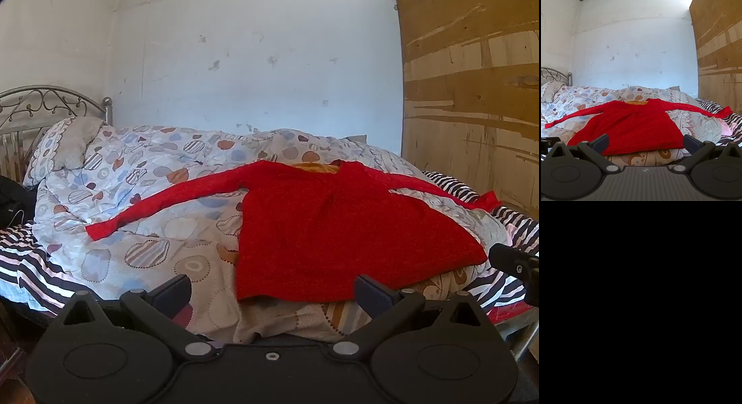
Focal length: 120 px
**Question:** What is the Euclidean distance between pixel column 588, row 51 and the worn wooden panel seen at column 730, row 69?
**Answer:** 219.1cm

**Question:** What is the Euclidean distance between pixel column 693, row 75 and pixel column 602, row 85?
**Answer:** 154.4cm

**Question:** What is the Euclidean distance between pixel column 560, row 150 and pixel column 610, row 108?
**Answer:** 63.9cm

**Question:** What is the Euclidean distance between pixel column 687, row 97 and pixel column 650, row 107?
**Answer:** 36.8cm

**Question:** Depth of the worn wooden panel seen at column 730, row 69 from the viewer?
**Answer:** 78.2cm

**Question:** How far is pixel column 602, row 85 from where the picture was taken?
**Answer:** 191.1cm

**Question:** What's the range from the camera to pixel column 610, row 108?
**Answer:** 69.2cm

**Question:** depth from camera for pixel column 650, row 107
**Answer:** 67.2cm

